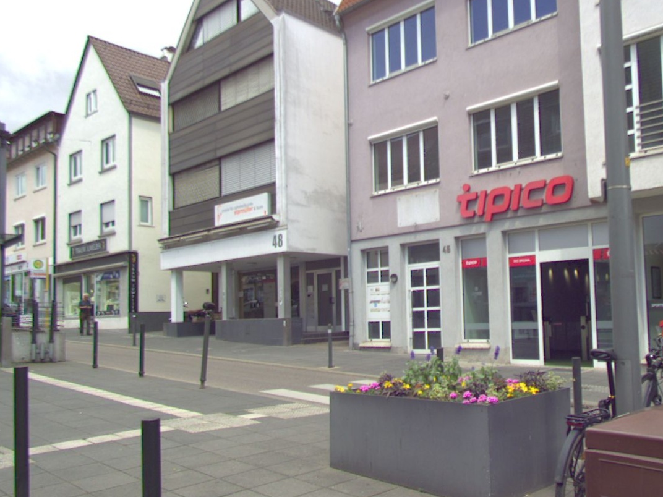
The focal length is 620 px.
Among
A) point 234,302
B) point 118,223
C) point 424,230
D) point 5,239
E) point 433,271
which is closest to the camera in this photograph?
point 5,239

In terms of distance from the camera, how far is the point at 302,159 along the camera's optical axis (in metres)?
20.1

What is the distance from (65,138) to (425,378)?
89.3 ft

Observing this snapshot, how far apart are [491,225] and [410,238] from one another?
2479 millimetres

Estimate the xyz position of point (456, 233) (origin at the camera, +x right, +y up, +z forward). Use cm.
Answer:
(299, 35, 1458)

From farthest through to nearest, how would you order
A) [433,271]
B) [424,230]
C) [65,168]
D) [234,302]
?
[65,168]
[234,302]
[433,271]
[424,230]

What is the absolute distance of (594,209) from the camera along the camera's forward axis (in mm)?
12028

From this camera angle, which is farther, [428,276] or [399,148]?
[399,148]

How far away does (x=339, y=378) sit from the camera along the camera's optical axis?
12.3 meters

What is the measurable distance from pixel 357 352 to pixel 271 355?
2.31m

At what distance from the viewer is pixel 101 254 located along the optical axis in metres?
29.0

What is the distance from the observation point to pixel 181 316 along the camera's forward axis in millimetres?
24684

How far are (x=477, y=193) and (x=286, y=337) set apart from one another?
7907 millimetres

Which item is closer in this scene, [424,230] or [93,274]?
[424,230]

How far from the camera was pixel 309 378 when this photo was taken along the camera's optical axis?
40.0 feet

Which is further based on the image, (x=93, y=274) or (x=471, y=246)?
(x=93, y=274)

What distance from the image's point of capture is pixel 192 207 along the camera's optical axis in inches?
952

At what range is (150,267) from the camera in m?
27.9

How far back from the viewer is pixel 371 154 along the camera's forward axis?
16.9 meters

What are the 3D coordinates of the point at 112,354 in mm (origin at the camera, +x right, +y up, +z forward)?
(-6111, -2924, 18096)

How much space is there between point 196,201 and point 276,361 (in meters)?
10.4

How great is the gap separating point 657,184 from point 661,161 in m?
0.40

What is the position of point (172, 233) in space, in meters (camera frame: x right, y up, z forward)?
(-6.02, 0.55, 24.64)
